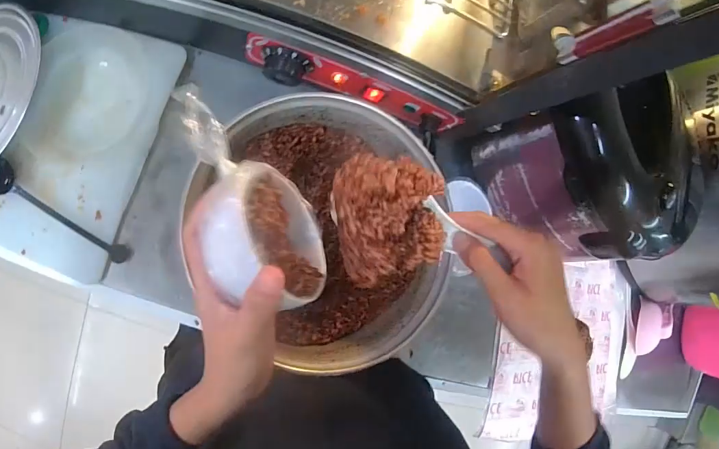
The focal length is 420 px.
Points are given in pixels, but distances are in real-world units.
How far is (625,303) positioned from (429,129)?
0.493 metres

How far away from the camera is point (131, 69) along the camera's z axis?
392 millimetres

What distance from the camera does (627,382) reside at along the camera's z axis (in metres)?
0.611

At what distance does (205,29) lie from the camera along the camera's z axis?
0.429m

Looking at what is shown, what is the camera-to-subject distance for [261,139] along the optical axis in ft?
1.264

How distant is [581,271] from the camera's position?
580 millimetres

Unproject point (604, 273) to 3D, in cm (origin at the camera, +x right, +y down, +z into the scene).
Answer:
(40.0, 7.3, 59.6)

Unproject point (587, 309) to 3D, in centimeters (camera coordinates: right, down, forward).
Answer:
(36.6, 12.6, 58.7)

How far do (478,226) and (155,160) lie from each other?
13.11 inches

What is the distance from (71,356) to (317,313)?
1.115 meters

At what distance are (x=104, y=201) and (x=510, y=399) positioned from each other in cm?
56.8

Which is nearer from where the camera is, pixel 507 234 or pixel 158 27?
pixel 507 234

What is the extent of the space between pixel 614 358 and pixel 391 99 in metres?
0.564

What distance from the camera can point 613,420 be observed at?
568 mm

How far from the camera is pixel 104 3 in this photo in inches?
14.74

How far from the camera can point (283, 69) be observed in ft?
1.296

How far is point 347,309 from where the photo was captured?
17.06 inches

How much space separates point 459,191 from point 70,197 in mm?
436

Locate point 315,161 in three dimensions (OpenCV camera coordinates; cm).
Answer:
(-4.2, -6.2, 41.6)
